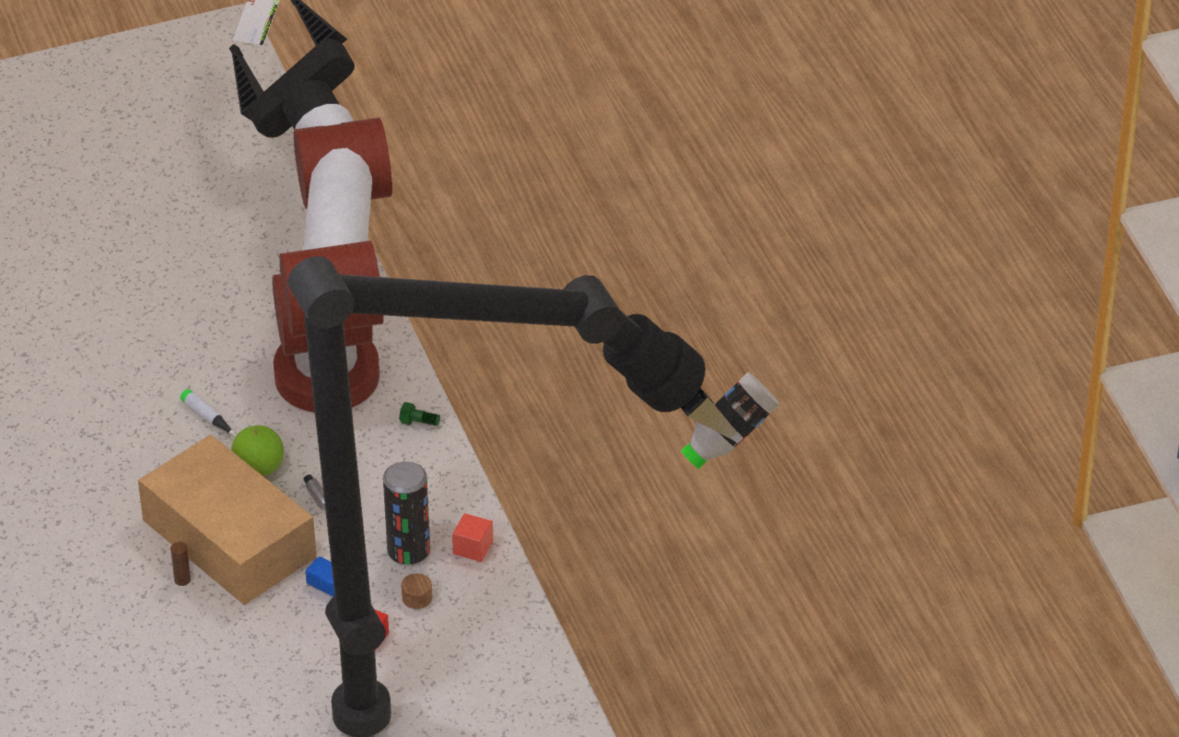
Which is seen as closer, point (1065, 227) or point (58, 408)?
point (58, 408)

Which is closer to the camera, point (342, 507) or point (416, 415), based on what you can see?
point (342, 507)

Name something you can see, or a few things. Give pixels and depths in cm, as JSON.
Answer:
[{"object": "cylinder", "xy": [416, 590], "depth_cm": 458.6}, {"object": "box", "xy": [227, 519], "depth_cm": 460.8}]

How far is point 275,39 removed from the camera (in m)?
6.546

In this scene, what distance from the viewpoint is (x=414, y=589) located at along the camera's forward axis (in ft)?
15.052

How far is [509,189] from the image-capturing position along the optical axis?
20.552 ft

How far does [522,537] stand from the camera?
18.697 feet

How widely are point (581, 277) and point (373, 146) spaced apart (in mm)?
706

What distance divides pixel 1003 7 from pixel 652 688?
167.9 cm

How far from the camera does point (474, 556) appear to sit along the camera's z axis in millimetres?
4651

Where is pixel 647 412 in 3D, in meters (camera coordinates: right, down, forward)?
(0.090, 0.068, 5.889)

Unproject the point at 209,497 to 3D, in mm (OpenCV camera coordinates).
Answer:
(-462, 156, 4634)

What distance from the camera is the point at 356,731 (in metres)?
4.442

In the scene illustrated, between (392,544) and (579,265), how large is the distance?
5.125 ft

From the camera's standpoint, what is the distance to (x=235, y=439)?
4.738 meters

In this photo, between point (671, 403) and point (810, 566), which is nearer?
point (671, 403)

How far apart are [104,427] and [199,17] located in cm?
82.8

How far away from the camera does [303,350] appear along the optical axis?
15.684 feet
